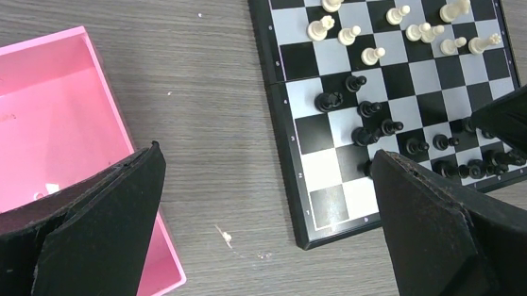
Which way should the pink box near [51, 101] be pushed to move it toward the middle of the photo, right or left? Right
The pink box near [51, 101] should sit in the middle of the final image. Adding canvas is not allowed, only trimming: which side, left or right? Right
